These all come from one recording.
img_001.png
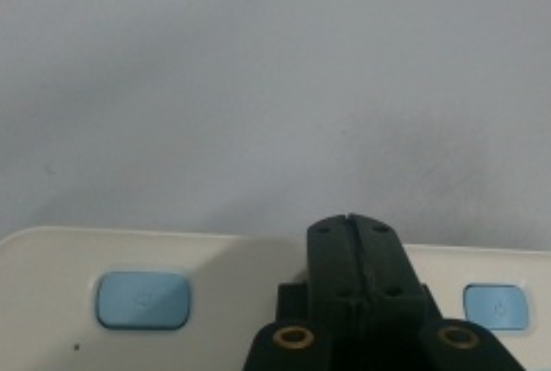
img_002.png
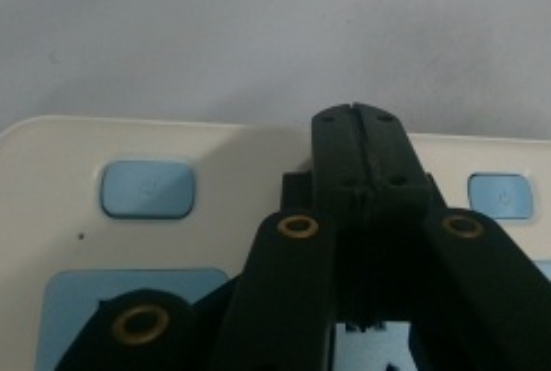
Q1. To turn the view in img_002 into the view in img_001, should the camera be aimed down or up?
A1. Up

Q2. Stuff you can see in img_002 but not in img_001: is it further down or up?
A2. Down

